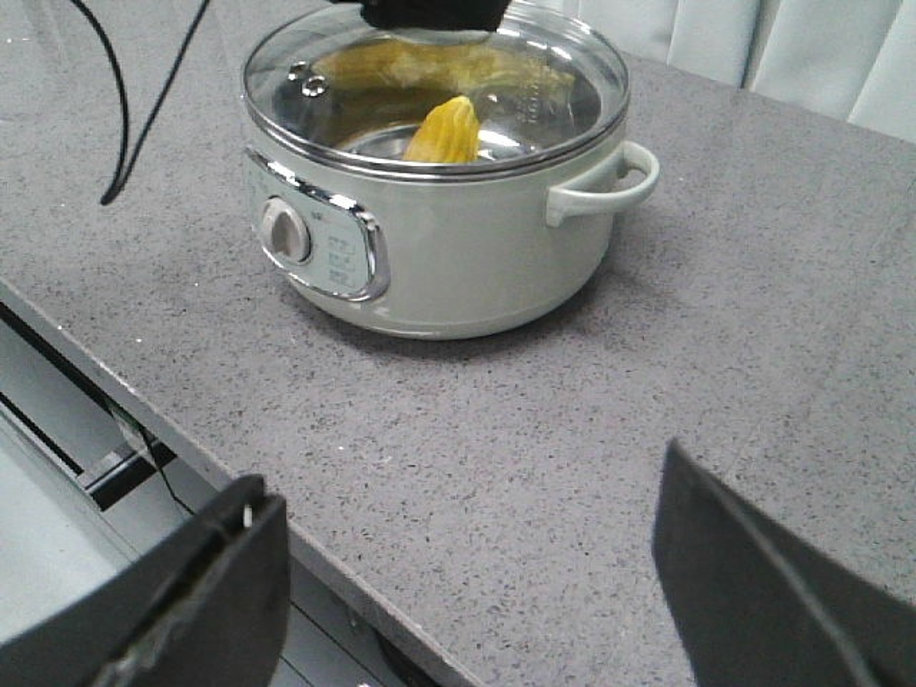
[request] Picture this frame reflected across its horizontal center line. On which side of the knob, left or right, does the bright yellow corn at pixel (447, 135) land?
[reply] right
[request] If something were placed exactly halfway between the knob and the bright yellow corn, would it appear to the left of the knob?
[reply] no
